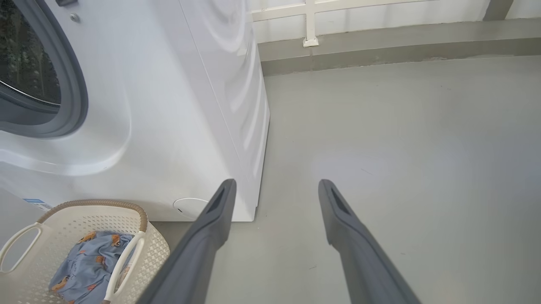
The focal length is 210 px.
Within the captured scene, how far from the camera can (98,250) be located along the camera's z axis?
0.44m

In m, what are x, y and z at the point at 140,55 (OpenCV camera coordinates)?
(-0.133, -0.099, 0.209)

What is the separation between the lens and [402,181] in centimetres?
50.0

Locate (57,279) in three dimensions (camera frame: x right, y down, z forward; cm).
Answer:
(-45.6, 27.6, 41.7)

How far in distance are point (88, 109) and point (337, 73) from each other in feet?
2.90

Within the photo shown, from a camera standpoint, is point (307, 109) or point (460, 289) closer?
point (460, 289)

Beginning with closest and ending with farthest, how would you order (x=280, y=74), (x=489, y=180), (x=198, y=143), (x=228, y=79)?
(x=198, y=143) → (x=228, y=79) → (x=489, y=180) → (x=280, y=74)

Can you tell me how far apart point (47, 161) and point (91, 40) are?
32.0cm

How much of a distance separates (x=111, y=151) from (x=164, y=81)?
0.673 feet

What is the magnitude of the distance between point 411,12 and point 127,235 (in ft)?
4.76

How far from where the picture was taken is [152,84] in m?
0.23

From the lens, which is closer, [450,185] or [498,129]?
[450,185]

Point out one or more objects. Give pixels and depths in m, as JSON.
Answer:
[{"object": "basket", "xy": [75, 223], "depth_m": 0.471}, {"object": "low wall ledge", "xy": [380, 37], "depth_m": 0.957}]

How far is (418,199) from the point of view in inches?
18.15

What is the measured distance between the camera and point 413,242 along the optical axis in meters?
0.40

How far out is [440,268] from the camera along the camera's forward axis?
0.36 metres

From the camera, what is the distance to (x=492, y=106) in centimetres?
61.8

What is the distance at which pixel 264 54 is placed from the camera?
1.00 metres
